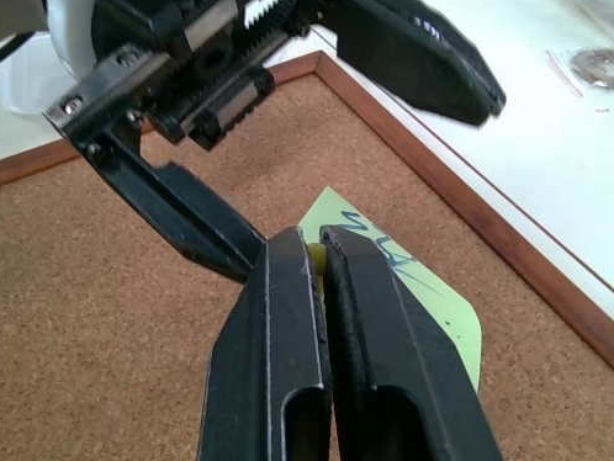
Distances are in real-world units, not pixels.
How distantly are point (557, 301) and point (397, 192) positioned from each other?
3.63 inches

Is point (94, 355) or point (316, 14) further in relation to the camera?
point (94, 355)

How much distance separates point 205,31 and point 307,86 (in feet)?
0.61

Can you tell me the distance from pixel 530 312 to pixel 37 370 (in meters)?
0.22

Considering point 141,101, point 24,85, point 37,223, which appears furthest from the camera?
point 24,85

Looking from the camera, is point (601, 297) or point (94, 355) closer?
point (94, 355)

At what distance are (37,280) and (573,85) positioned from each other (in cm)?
36.2

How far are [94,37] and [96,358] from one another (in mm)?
130

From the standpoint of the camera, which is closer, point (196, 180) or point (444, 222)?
point (196, 180)

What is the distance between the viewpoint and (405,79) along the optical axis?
0.15 meters

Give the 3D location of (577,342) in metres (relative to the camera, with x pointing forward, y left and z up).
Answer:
(0.222, -0.118, -0.049)

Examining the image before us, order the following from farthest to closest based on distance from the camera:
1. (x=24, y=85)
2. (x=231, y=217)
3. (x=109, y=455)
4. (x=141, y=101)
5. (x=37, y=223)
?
(x=24, y=85), (x=37, y=223), (x=109, y=455), (x=141, y=101), (x=231, y=217)

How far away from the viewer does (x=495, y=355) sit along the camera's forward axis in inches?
8.49

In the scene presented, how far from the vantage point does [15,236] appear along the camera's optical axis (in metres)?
0.23

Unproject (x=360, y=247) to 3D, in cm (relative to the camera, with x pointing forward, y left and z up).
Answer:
(8.7, -0.9, -0.3)

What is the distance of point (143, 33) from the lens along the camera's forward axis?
0.13 meters

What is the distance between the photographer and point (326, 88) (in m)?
0.32

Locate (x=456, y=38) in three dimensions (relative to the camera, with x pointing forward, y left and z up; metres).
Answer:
(0.136, -0.042, 0.053)

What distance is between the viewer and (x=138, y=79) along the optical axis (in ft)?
0.43

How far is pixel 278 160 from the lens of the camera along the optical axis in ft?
0.91

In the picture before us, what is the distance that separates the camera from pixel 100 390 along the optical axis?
194 millimetres

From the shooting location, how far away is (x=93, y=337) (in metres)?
0.21
